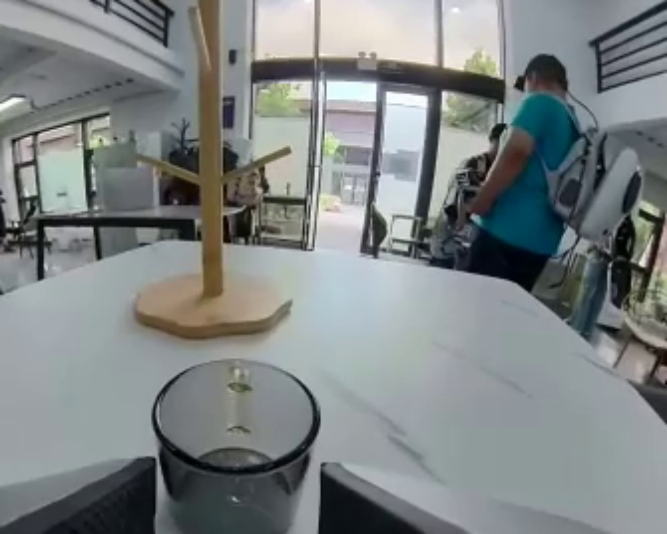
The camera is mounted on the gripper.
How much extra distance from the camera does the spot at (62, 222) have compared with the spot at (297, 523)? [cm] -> The spot at (62, 222) sits 108.3 cm further back.
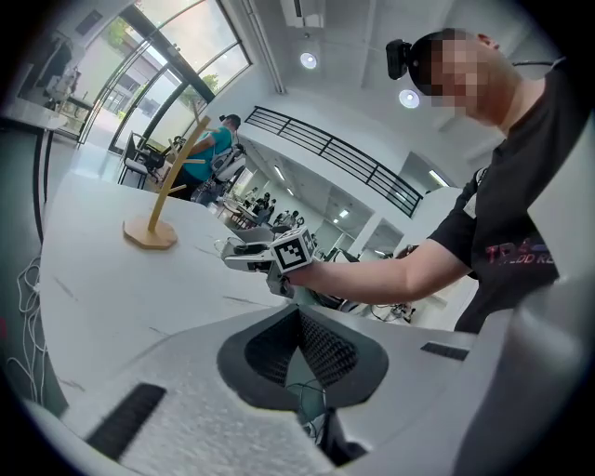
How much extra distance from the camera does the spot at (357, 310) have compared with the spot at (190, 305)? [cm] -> The spot at (357, 310) sits 131.3 cm further back.
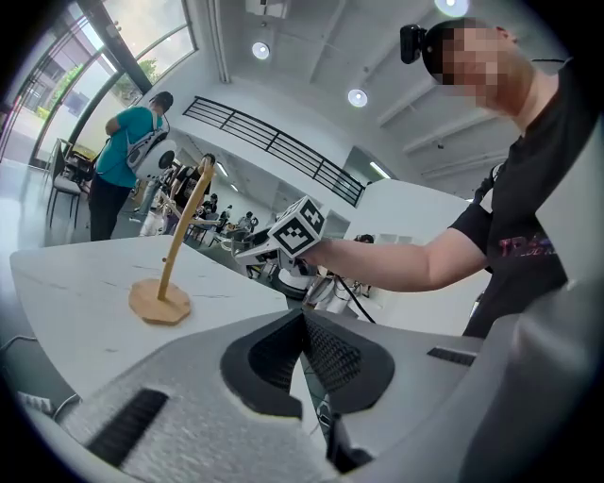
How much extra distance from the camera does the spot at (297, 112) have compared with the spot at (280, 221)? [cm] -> The spot at (297, 112) sits 317.9 cm further back.
